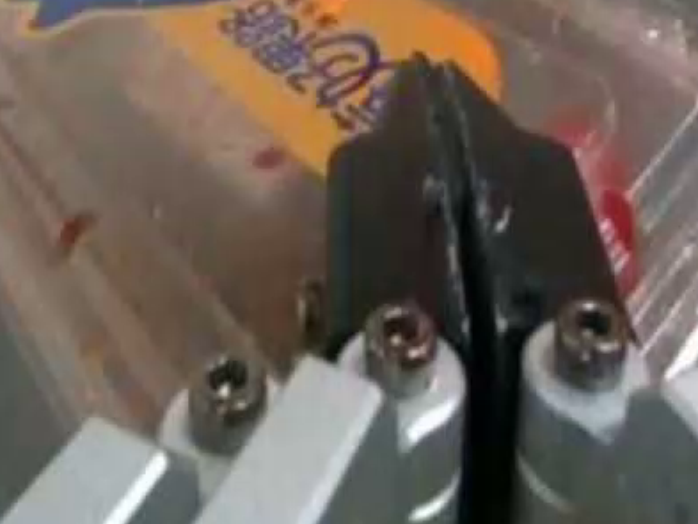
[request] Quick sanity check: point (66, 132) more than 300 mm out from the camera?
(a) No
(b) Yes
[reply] a
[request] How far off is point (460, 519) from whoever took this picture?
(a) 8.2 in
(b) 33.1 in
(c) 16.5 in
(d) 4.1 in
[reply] d
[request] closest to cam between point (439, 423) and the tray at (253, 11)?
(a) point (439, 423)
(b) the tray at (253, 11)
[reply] a
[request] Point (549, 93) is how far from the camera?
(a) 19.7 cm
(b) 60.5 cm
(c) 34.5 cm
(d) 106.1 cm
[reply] a
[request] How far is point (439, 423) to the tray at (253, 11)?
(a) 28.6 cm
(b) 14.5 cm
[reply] b
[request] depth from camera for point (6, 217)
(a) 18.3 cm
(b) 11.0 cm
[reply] a
